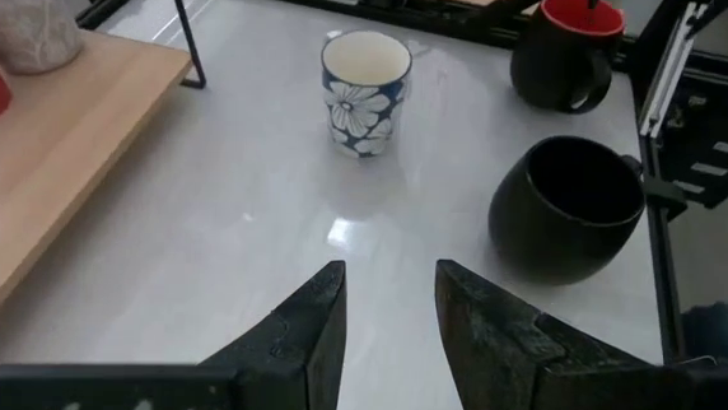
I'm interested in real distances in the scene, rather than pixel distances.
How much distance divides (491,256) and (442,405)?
144 millimetres

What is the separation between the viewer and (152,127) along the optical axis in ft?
1.506

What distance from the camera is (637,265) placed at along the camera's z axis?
0.396 meters

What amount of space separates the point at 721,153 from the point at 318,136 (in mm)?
580

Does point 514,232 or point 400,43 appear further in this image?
point 400,43

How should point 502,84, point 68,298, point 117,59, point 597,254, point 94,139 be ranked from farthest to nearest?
point 502,84 → point 117,59 → point 94,139 → point 68,298 → point 597,254

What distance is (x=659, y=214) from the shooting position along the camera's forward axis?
432 mm

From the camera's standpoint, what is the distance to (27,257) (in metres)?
0.311

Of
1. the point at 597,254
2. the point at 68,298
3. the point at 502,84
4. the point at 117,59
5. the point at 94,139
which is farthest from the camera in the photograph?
the point at 502,84

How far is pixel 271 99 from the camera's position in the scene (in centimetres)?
49.7

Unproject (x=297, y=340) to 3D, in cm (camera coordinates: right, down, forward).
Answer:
(-1.0, 2.1, 6.3)

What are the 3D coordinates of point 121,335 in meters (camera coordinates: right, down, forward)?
(-0.197, 0.106, 0.324)

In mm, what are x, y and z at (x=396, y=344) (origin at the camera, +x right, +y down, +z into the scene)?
(26, 114, 337)

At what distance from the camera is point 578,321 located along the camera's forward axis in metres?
0.360

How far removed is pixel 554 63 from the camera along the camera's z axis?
0.449 meters

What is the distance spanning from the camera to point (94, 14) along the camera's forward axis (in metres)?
0.555

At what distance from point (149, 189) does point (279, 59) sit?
24.5cm

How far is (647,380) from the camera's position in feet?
0.131

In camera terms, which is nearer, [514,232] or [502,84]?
[514,232]

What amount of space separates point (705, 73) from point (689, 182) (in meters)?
0.181

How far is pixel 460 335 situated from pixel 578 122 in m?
0.502

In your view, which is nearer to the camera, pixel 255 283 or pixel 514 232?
pixel 514 232

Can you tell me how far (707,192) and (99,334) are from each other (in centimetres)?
83.0
